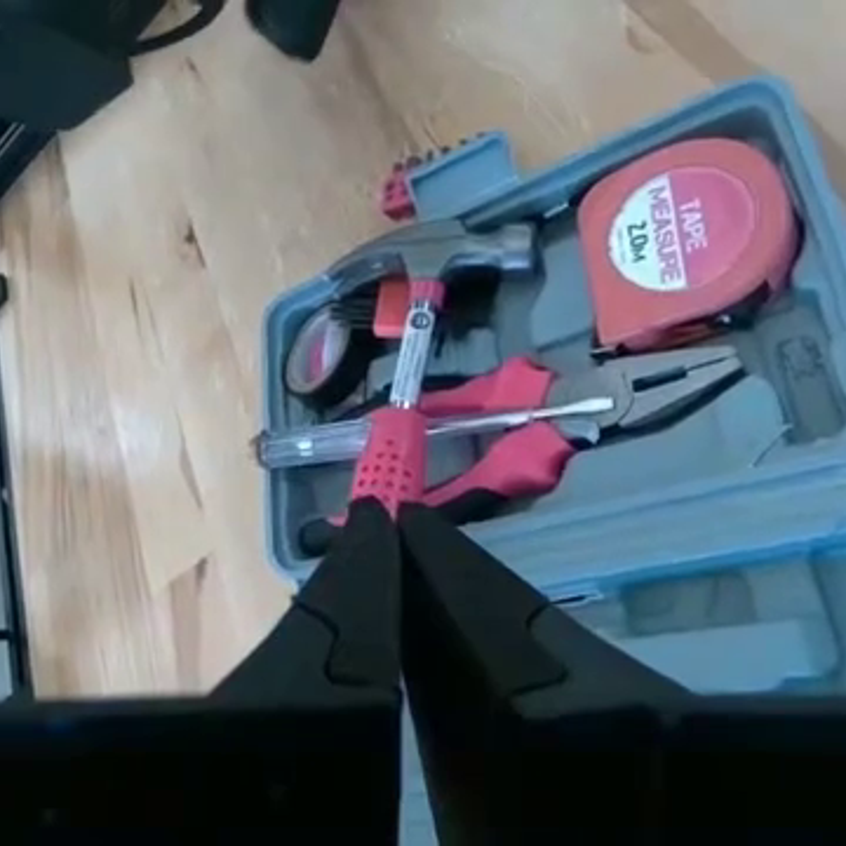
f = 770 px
From the viewpoint of this photo, the tape measure @ (682, 222) is twenty-two centimetres away.
Relative to my fingers, the tape measure @ (682, 222) is on my right.
From the hand camera's perspective, the tape measure @ (682, 222) is offset from the gripper centerline by three centimetres up.
